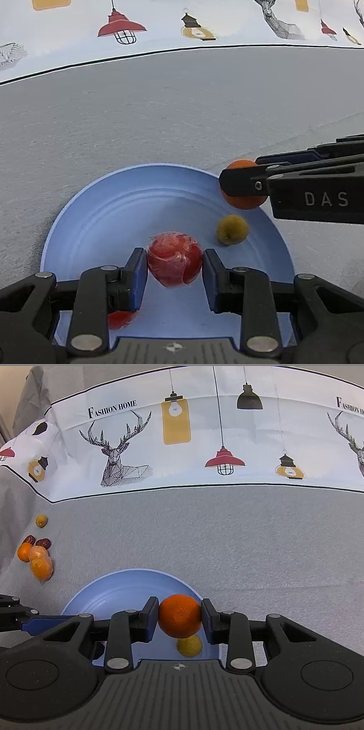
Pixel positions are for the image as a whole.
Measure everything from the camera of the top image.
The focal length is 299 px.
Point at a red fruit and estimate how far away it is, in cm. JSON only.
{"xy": [173, 263], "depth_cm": 14.3}
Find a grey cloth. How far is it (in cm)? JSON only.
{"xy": [145, 116], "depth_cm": 33.3}
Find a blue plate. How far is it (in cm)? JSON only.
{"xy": [72, 220], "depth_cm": 22.2}
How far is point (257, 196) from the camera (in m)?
0.18
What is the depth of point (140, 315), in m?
0.21
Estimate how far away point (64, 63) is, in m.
0.36
